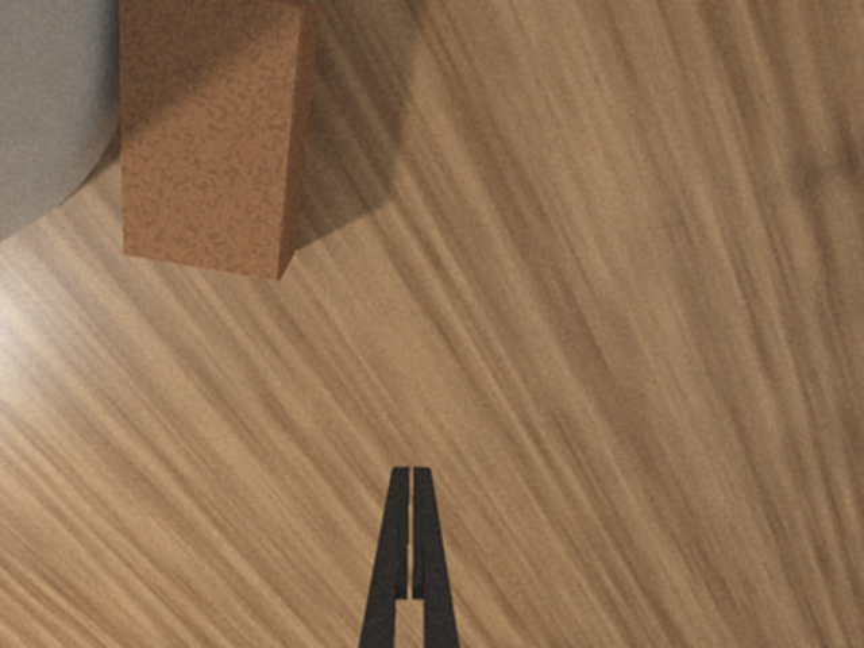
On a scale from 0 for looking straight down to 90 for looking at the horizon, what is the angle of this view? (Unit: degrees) 26 deg
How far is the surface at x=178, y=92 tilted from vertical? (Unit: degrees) 90 deg
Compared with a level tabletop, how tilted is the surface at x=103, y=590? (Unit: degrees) 0 deg
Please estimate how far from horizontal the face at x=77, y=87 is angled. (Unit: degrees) 90 deg
